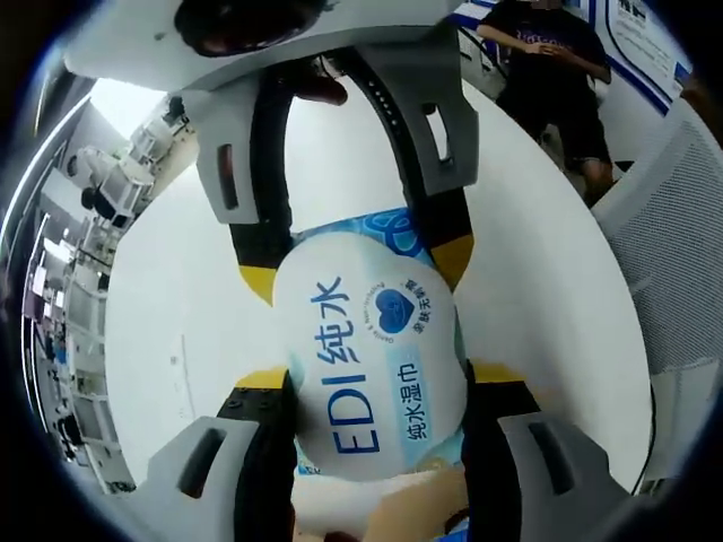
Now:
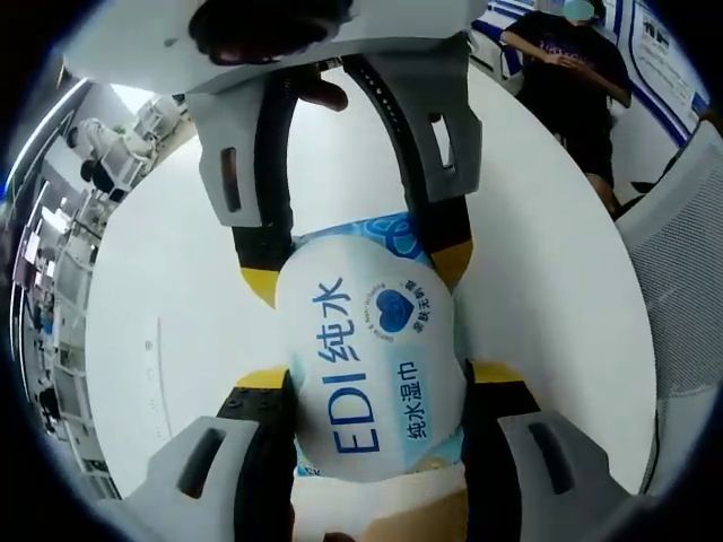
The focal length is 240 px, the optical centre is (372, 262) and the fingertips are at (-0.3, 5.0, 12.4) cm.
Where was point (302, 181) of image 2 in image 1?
[301, 184]
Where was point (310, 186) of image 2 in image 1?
[309, 188]
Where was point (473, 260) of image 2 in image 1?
[473, 257]
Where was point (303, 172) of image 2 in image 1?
[302, 175]
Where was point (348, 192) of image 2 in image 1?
[347, 192]
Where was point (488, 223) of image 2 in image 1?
[484, 218]
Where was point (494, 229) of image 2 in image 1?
[490, 227]
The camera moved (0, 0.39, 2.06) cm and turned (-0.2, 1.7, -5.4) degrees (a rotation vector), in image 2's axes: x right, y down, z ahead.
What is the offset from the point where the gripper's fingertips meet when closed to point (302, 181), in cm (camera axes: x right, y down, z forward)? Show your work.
Same point in image 1: (301, 184)
Lens distortion: small
Without the rotation = (301, 184) rotated by (0.2, -1.7, 5.4) degrees = (301, 176)
Disparity in y = 176 - 181 = -5 px, too small to triangulate
Estimated depth ≈ 24.5 cm
Right of the camera ≈ -7.7 cm
Down from the camera ≈ -8.9 cm
From the fingertips = (right, down, depth) - fingertips = (-7.7, -8.9, 24.5) - (-0.3, 5.0, 12.4) = (-7.4, -13.9, 12.1) cm
Between the fingers? no
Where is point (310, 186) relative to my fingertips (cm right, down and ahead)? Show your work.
Same point in image 1: (309, 188)
Lens distortion: small
Without the rotation = (309, 188) rotated by (0.2, -1.7, 5.4) degrees = (309, 181)
Disparity in y = 181 - 186 = -5 px, too small to triangulate
Estimated depth ≈ 23.9 cm
Right of the camera ≈ -6.5 cm
Down from the camera ≈ -8.0 cm
From the fingertips = (right, down, depth) - fingertips = (-6.5, -8.0, 23.9) - (-0.3, 5.0, 12.4) = (-6.2, -13.0, 11.5) cm
Between the fingers? no
